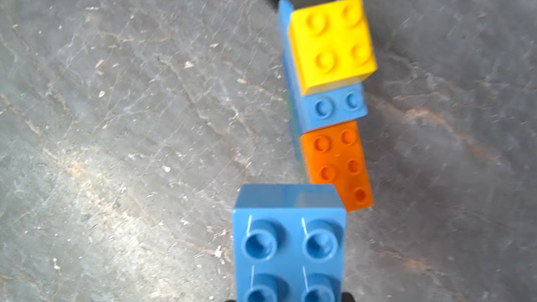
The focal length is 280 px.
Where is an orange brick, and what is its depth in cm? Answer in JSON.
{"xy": [330, 146], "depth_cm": 16.0}
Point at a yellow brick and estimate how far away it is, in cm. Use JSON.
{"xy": [330, 34], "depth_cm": 12.4}
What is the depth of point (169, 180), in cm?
21.3
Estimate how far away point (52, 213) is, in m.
0.21
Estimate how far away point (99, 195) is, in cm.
21.0
